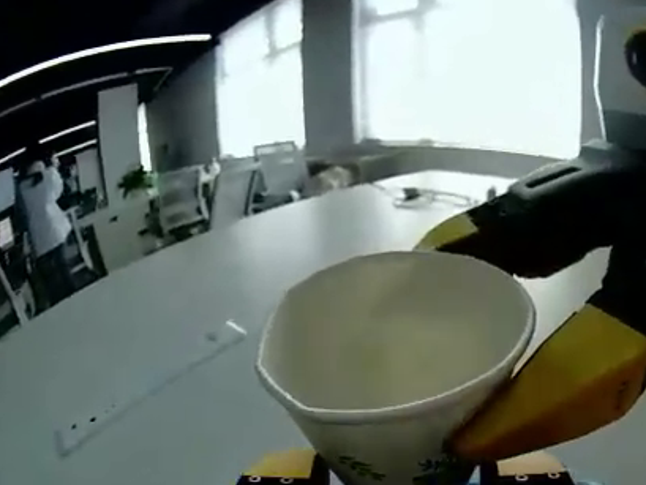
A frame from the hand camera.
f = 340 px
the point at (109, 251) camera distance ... 2.53 meters
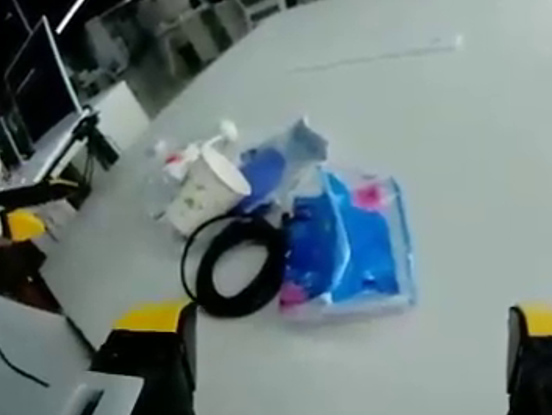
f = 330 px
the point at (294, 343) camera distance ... 0.24 meters
